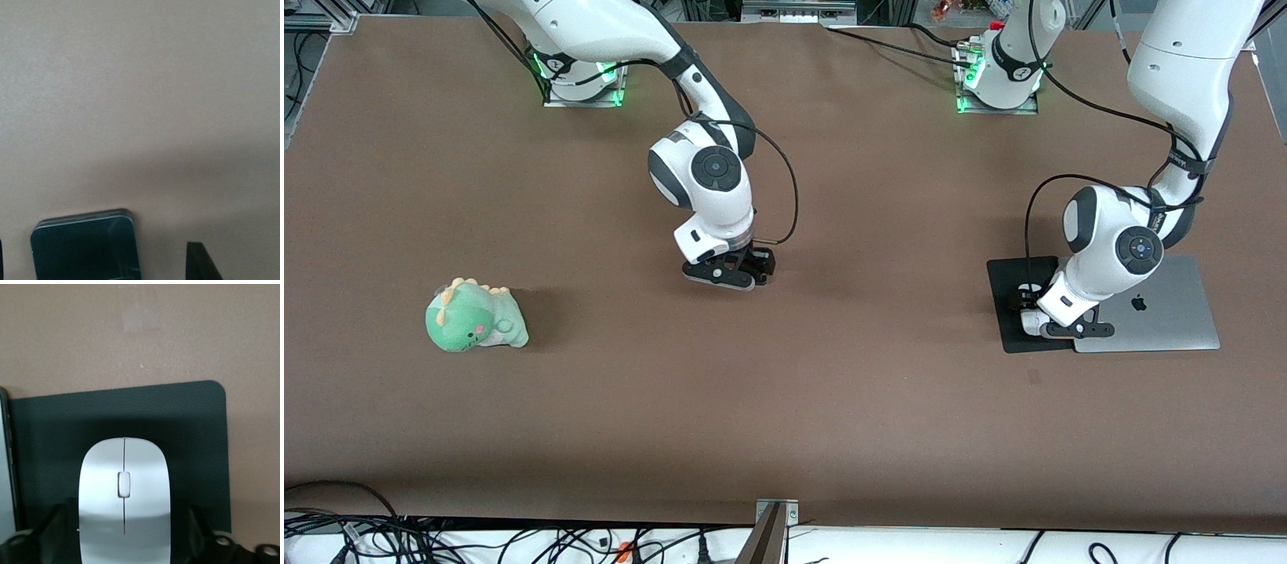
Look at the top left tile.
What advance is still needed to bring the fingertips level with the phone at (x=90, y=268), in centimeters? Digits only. 4.5
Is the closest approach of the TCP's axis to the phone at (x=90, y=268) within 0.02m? No
